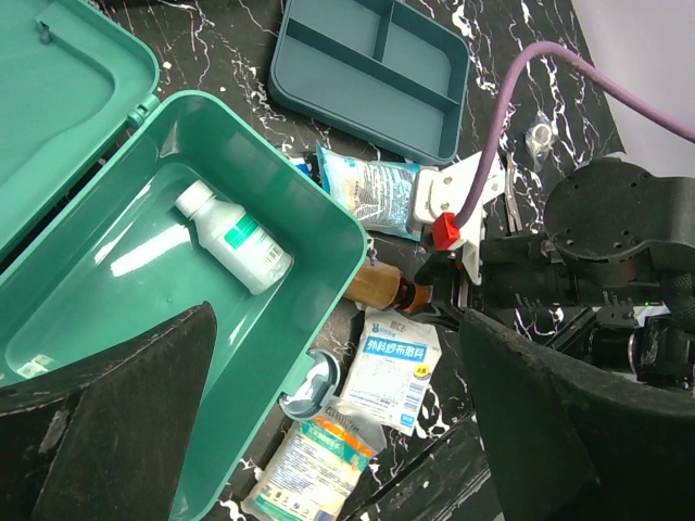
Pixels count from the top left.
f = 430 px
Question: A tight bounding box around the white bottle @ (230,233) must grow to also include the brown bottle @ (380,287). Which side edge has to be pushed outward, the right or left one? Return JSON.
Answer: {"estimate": "right"}

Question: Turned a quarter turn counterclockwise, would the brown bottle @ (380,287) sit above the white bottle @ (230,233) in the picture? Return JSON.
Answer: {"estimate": "yes"}

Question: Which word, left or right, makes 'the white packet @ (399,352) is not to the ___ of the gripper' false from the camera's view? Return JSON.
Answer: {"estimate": "right"}

